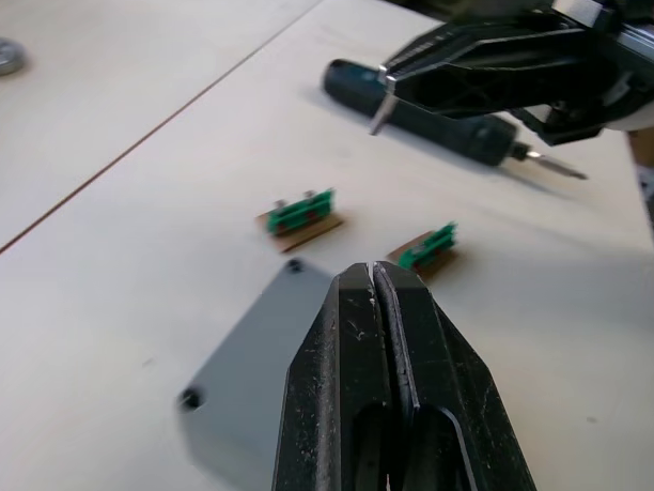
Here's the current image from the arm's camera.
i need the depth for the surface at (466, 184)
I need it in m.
Roughly 0.337 meters.

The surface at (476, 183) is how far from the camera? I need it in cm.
Estimated at 34.1 centimeters.

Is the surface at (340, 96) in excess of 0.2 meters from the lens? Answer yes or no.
yes

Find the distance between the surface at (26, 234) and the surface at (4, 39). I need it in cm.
They're about 20.8 centimeters apart.

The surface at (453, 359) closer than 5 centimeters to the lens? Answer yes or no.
no

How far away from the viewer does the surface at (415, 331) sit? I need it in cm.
Its depth is about 6.7 centimeters.

